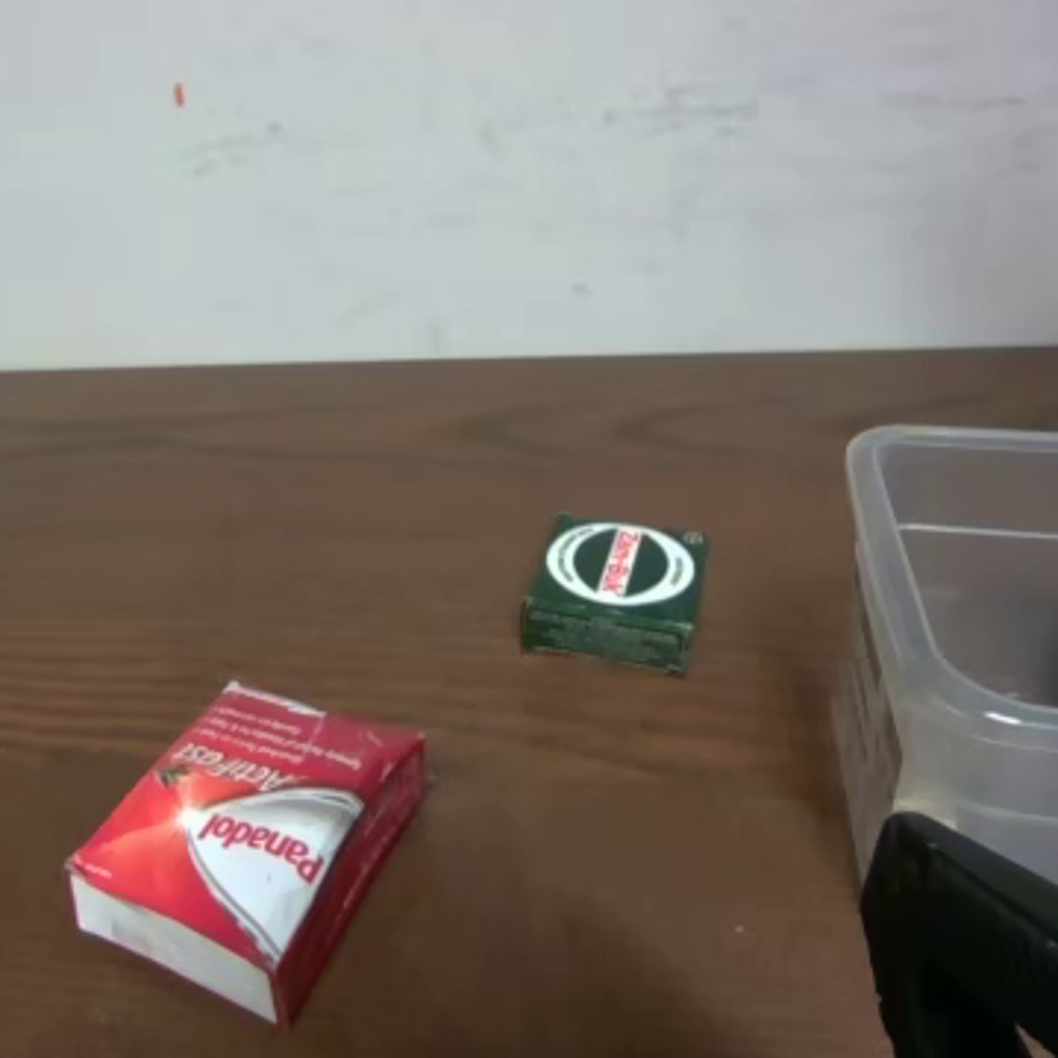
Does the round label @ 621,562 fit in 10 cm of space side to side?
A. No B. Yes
B
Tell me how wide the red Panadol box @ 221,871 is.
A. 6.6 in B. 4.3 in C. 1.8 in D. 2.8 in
D
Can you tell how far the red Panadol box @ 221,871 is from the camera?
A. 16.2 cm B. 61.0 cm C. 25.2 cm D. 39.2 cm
C
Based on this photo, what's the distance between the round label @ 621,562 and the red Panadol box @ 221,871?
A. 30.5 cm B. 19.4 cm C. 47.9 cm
B
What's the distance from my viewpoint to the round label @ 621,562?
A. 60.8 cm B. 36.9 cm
B
